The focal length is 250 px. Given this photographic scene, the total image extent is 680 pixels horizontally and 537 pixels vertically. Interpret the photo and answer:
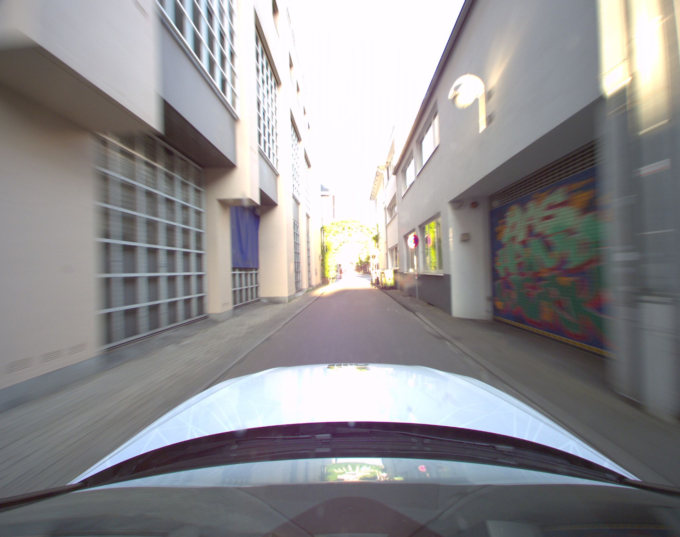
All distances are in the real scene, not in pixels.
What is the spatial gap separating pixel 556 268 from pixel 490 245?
2246mm

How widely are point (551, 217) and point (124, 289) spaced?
822 centimetres

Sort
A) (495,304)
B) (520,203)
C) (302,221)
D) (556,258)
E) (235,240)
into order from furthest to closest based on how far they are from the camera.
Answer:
(302,221), (235,240), (495,304), (520,203), (556,258)

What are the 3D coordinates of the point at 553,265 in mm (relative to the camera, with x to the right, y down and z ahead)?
(3938, -31, 4811)

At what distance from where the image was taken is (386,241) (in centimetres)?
2098

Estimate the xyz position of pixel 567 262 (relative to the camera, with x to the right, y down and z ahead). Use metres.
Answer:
(3.93, -0.08, 4.48)

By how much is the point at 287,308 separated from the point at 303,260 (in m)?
7.59

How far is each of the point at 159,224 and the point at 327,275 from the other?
21.4 metres

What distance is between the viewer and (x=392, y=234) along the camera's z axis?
18315mm

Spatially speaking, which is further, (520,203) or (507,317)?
(507,317)

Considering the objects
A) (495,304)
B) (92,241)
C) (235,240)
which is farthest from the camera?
(235,240)

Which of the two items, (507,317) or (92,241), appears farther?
(507,317)

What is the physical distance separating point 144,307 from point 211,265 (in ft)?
8.41

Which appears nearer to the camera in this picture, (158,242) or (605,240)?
(605,240)

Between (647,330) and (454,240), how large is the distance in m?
5.16

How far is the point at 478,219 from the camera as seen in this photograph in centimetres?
706

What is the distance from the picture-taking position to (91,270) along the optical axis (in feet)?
12.5

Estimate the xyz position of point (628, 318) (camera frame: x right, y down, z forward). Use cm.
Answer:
(300, 54, 269)

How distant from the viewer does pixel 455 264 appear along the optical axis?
749 centimetres

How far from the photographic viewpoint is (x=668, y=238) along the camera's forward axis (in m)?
2.38

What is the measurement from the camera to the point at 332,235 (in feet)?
90.7

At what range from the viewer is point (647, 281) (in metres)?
2.47

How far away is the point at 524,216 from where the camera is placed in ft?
18.3
